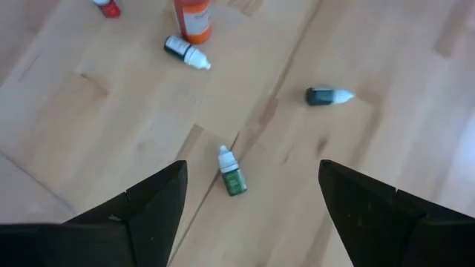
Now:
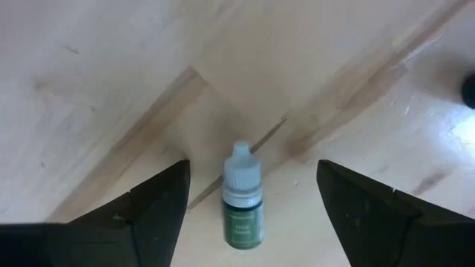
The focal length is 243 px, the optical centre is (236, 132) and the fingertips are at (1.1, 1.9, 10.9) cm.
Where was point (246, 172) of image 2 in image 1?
[226, 154]
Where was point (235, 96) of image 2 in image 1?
[215, 129]
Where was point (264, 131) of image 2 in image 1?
[232, 141]
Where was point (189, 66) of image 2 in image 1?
[194, 124]
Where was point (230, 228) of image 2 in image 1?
[228, 184]
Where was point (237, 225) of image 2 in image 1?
[230, 180]
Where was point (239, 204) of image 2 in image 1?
[227, 170]
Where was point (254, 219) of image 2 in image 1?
[237, 176]
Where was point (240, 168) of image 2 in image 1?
[223, 154]
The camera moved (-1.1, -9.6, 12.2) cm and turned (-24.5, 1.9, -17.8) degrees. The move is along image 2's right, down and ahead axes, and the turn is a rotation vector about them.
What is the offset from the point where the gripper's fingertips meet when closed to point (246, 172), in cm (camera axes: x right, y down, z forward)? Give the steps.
In image 1: (226, 154)
Lens distortion: small
With the camera's turn undone = (226, 154) rotated by (24.5, -1.9, 17.8) degrees = (227, 43)
Disparity in y = 43 − 172 = -129 px
Pixels from centre = 43 − 132 = -89 px
Depth = (focal length × move down − pixels from centre × move ahead) / disparity = (243 × (-9.6) − (-89) × 12.2) / (-129) = (-2332.8 − (-1085.8)) / (-129) = -1247 / (-129) = 9.7 cm
Right of the camera = (x − centre x) × depth / focal length = (246 − 236) × 9.7 / 243 = 0.4 cm
Down from the camera = (y − centre y) × depth / focal length = (172 − 132) × 9.7 / 243 = 1.6 cm
From the fingertips = (right, down, depth) − fingertips = (0.4, 1.6, 9.7) − (1.1, 1.9, 10.9) = (-0.7, -0.3, -1.2) cm
Is that point where the fingertips would close? yes
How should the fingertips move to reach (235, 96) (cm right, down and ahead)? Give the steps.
In image 1: (215, 129)
Lens distortion: small
With the camera's turn undone = (215, 129) rotated by (24.5, -1.9, 17.8) degrees = (224, 10)
Disparity in y = 10 − 96 = -86 px
Pixels from centre = 10 − 132 = -122 px
Depth = (focal length × move down − pixels from centre × move ahead) / disparity = (243 × (-9.6) − (-122) × 12.2) / (-86) = (-2332.8 − (-1488.4)) / (-86) = -844.4 / (-86) = 9.8 cm
Right of the camera = (x − centre x) × depth / focal length = (235 − 236) × 9.8 / 243 = 0.0 cm
Down from the camera = (y − centre y) × depth / focal length = (96 − 132) × 9.8 / 243 = -1.5 cm
From the fingertips = (right, down, depth) − fingertips = (0.0, -1.5, 9.8) − (1.1, 1.9, 10.9) = (-1.1, -3.4, -1.1) cm
Is that point where the fingertips would close? no
